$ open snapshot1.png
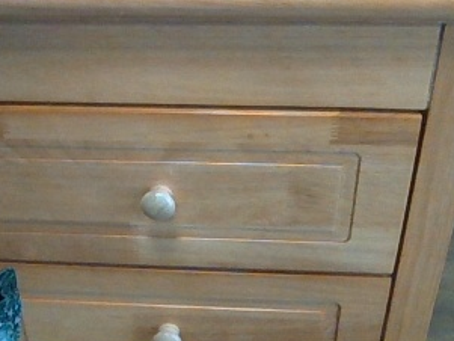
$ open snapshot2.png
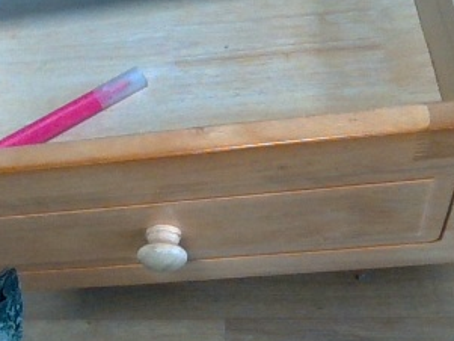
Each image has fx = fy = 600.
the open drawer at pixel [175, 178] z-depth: 10.5in
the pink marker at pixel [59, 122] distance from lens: 15.8in
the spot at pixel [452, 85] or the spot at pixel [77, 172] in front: the spot at pixel [77, 172]
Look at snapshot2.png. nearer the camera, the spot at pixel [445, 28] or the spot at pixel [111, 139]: the spot at pixel [111, 139]
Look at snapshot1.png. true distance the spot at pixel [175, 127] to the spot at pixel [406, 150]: 6.4in
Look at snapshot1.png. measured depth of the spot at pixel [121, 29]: 15.1in
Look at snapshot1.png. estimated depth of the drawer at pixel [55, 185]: 17.9in
